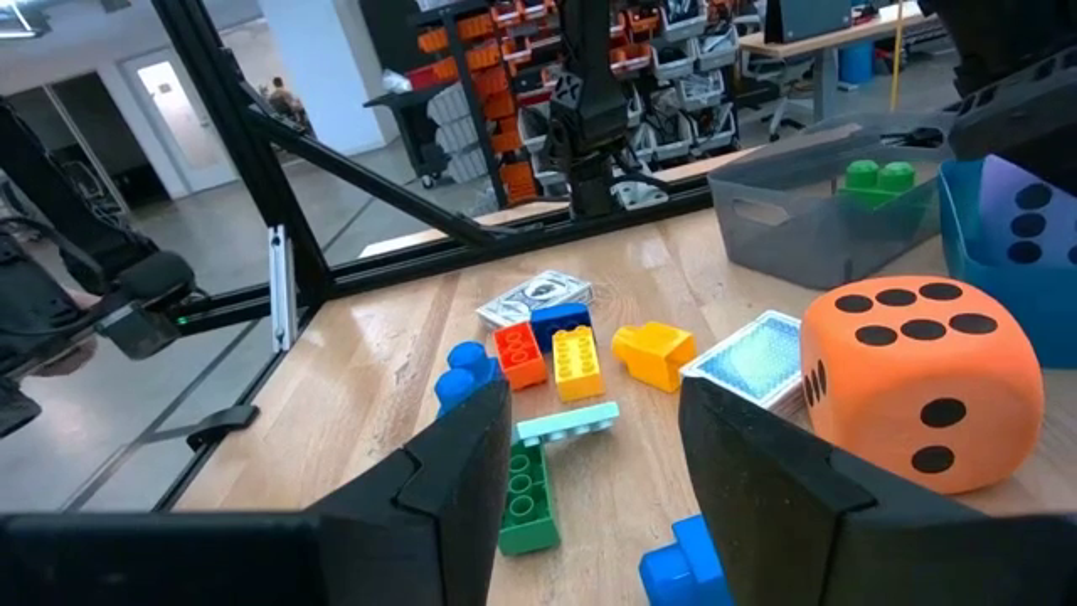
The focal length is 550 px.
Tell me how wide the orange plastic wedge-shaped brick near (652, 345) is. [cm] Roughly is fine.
5cm
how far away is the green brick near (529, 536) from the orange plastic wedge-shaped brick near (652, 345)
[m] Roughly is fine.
0.15m
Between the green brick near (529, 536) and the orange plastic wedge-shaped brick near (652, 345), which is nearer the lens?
the green brick
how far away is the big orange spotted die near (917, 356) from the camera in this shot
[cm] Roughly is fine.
23cm
